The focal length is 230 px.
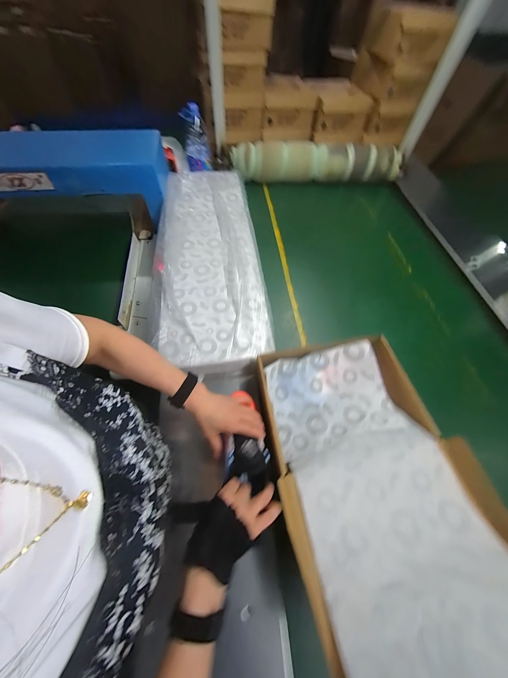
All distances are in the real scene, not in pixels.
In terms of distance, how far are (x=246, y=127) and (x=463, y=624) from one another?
1548 millimetres

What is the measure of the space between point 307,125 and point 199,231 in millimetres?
801

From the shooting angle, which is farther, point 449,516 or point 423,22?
point 423,22

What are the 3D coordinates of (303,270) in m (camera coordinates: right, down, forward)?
(0.268, -0.370, 1.256)

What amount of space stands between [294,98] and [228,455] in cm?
139.8

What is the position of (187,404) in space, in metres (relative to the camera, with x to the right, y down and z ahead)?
(-0.117, 0.114, 0.407)

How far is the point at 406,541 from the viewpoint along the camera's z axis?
36.4 centimetres

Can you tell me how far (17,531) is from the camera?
13.6 cm

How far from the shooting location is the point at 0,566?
0.413ft

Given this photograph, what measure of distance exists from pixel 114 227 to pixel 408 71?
135.5cm

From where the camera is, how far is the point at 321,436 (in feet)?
1.68

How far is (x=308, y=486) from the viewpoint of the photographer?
0.41 m

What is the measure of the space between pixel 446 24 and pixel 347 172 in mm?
519

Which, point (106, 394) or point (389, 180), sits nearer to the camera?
point (106, 394)

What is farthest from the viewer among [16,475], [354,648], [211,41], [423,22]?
[423,22]

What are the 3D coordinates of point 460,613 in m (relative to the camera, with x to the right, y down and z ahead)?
(0.263, 0.350, 0.298)

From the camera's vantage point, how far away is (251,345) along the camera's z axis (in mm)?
586

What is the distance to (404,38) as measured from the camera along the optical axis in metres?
0.89

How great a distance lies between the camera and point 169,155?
1.15 metres

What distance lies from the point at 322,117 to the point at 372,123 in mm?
256

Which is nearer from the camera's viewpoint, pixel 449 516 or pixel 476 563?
pixel 476 563

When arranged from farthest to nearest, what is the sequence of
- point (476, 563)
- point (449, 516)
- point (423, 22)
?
point (423, 22) > point (449, 516) > point (476, 563)

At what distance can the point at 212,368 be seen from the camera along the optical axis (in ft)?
1.88
